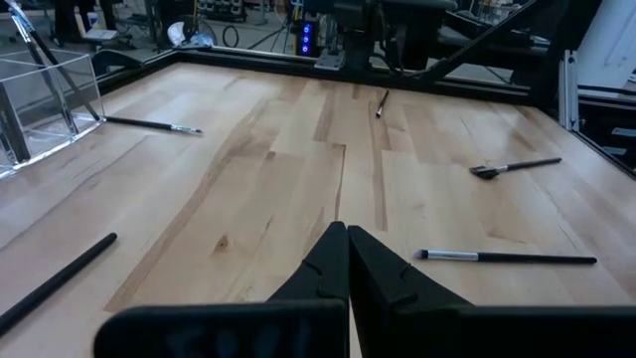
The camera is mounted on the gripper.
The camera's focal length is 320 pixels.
Input: Estimate depth: the surface at (264, 106). Report lengths in cm. Format: JSON
Output: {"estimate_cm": 48.6}
Input: Find the distance between the surface at (267, 207) and the camera. Report lengths in cm. Format: JSON
Output: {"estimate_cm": 28.6}
Input: Along the viewing direction, how far away is the surface at (588, 226)? Report lengths in cm. Format: JSON
Output: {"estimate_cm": 30.8}
Input: How far is the surface at (264, 106) to the surface at (290, 182)? Report lengths in cm. Format: JSON
Output: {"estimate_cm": 20.7}
